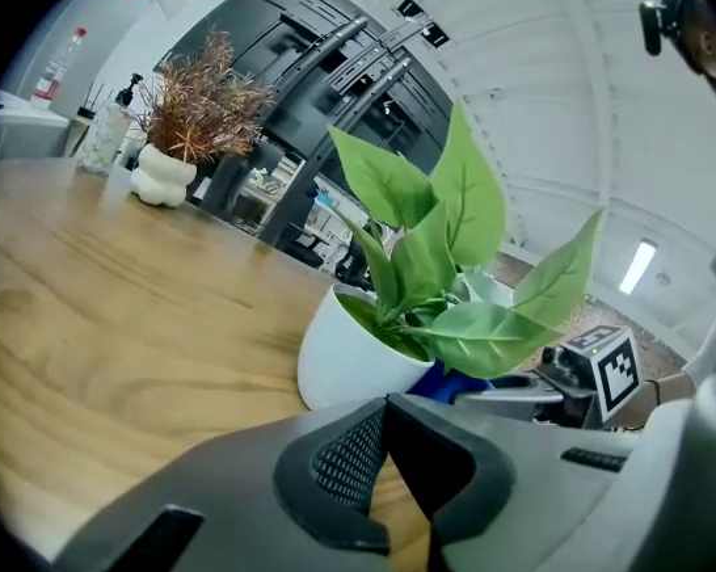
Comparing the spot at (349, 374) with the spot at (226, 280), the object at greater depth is the spot at (226, 280).
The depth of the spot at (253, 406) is 11.0 cm.
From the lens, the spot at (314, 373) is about 12.8 cm away.
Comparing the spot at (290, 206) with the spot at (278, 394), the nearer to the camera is the spot at (278, 394).
